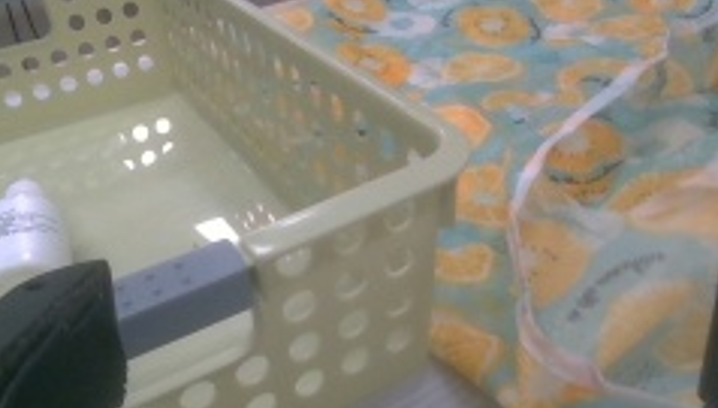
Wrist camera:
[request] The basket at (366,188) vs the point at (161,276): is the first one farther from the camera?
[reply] Yes.
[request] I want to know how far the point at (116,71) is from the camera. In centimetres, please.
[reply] Around 37.3 cm.
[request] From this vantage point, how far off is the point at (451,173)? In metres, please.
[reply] It's roughly 0.154 m from the lens.
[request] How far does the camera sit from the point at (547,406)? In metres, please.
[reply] 0.186 m.
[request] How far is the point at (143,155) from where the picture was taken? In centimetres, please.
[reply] I'd estimate 33.5 cm.
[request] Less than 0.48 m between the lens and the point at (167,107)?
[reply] Yes.
